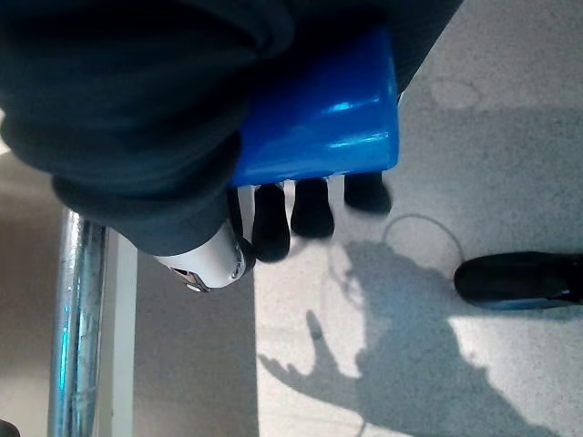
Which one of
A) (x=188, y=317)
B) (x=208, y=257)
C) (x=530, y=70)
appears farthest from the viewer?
(x=188, y=317)

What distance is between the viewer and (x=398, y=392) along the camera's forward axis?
1.425 feet

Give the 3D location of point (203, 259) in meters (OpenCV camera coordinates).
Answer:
(-0.024, 0.009, 0.095)

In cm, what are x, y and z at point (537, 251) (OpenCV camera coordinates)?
(35.8, 2.7, 39.5)

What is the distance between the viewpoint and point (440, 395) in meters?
0.419

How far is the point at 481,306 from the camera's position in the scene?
407 mm

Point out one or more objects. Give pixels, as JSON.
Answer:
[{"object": "blue crank grip", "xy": [319, 119]}]

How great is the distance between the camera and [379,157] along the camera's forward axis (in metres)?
0.080

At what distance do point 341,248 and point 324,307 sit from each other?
0.329ft

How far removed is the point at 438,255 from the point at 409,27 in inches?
16.66

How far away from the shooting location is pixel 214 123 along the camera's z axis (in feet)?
0.198

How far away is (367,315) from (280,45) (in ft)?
1.492

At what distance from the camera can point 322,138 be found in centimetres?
8.0

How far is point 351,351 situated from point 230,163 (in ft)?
1.497

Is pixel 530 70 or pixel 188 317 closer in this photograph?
pixel 530 70

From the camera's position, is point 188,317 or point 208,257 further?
point 188,317

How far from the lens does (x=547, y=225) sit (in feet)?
1.290

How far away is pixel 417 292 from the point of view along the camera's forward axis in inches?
17.29
